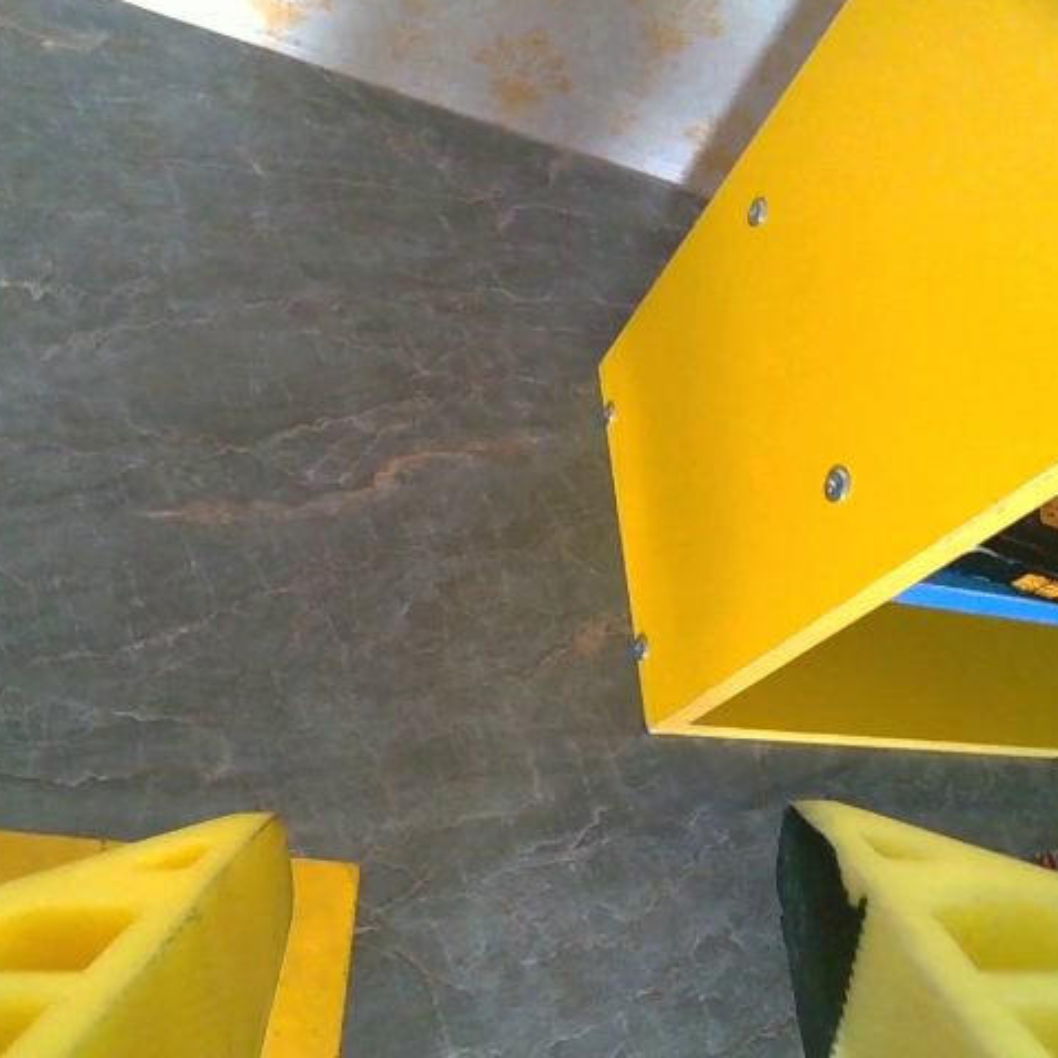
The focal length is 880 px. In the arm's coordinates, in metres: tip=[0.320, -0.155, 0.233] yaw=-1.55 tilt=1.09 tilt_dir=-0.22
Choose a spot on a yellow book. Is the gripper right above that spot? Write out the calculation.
Yellow book: at (311, 952)
Spot straight below the gripper: (245, 1010)
Gap right in the picture ≈ 0.014 m
Gap up in the picture ≈ 0.015 m
Picture right, in the arm's axes = (cos(yaw), sin(yaw)) = (cos(-1.55), sin(-1.55)) = (0.021, -1.000)
Picture up, in the arm's axes = (-sin(yaw), cos(yaw)) = (1.000, 0.021)
Move = gap right * picture right + gap up * picture up = 0.014 * (0.021, -1.000) + 0.015 * (1.000, 0.021) = (0.015, -0.014) m
Target = tip + move = (0.320, -0.155) + (0.015, -0.014) = (0.335, -0.169) m
Distance to move = sqrt(0.015^2 + (-0.014)^2) = 0.021 m
Lined up (within 0.02 m)? 0.021 >= 0.02, so no
